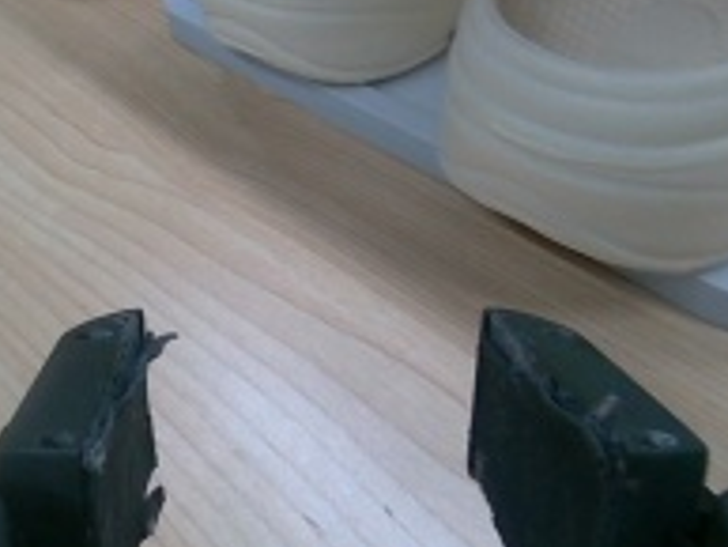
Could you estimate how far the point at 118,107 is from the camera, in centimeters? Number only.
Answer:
28.3
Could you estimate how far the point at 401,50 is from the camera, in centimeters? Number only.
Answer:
25.4
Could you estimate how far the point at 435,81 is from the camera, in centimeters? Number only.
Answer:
26.0
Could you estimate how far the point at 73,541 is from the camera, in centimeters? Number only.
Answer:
6.9
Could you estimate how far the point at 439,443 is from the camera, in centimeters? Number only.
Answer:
19.4
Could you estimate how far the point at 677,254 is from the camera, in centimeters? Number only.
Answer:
19.3
